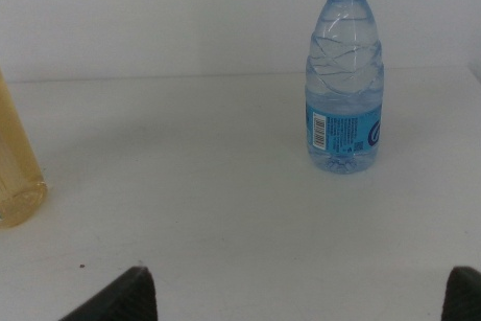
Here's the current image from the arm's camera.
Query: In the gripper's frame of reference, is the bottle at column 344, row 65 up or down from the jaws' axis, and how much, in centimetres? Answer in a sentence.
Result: In the wrist camera image, the vertical offset of the bottle at column 344, row 65 from the gripper's pointing line is 2.5cm up.
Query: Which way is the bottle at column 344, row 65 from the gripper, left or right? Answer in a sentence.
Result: Aligning the TCP with the bottle at column 344, row 65 requires a shift to the right.
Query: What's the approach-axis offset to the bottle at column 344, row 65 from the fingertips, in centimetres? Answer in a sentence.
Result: Along the tool axis, the bottle at column 344, row 65 sits beyond the tool tip by 27.0cm.
